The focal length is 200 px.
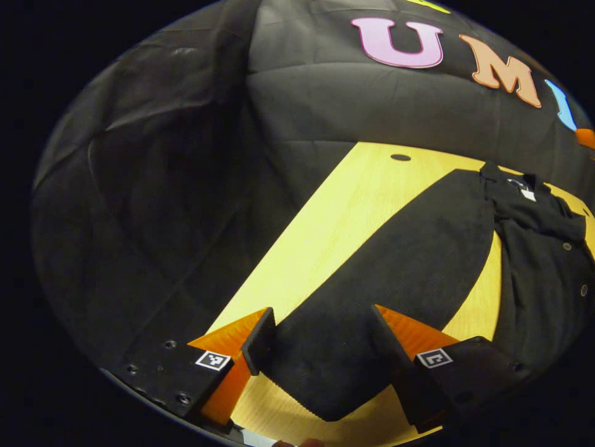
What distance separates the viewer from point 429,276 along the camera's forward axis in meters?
0.144

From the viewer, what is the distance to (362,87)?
0.451 metres

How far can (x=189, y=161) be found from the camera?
0.404 metres

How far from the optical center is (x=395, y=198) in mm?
269

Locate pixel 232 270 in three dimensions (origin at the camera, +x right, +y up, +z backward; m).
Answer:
(-0.200, -0.158, -0.556)

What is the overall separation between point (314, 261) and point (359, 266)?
46 millimetres

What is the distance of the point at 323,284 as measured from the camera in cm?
16.5

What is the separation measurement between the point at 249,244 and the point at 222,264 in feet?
0.450

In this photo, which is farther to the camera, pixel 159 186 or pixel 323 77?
pixel 323 77

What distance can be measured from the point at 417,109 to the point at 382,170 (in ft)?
1.113

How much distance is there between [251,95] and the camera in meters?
0.590

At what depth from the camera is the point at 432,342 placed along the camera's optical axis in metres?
0.064

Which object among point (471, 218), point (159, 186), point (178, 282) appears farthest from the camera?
point (178, 282)

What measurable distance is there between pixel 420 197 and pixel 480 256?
0.137 meters

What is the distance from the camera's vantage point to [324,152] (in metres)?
0.654

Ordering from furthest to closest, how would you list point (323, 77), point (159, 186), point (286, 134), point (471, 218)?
point (286, 134), point (323, 77), point (159, 186), point (471, 218)

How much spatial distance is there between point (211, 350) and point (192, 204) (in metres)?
0.447

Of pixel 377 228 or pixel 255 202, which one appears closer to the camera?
pixel 377 228

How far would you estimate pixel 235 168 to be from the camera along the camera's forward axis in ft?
1.925

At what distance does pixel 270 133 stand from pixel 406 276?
720 millimetres

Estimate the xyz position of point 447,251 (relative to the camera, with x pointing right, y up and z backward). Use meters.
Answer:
(0.158, -0.033, -0.161)

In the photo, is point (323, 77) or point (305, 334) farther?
point (323, 77)

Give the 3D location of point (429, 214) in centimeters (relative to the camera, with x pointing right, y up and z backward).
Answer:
(17.0, 1.4, -21.4)
